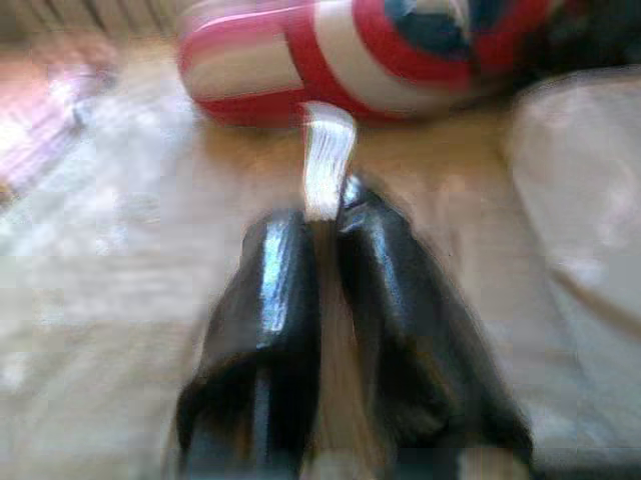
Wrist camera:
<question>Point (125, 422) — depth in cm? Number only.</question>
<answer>36.7</answer>
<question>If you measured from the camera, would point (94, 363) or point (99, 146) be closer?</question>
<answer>point (94, 363)</answer>
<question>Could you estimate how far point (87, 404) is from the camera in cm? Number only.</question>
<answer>38.7</answer>
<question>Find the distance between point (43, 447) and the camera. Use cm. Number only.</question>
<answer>36.1</answer>
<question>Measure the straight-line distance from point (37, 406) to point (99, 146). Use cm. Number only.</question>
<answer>60.4</answer>
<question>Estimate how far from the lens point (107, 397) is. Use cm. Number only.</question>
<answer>38.9</answer>
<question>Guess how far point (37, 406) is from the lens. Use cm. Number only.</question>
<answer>39.4</answer>
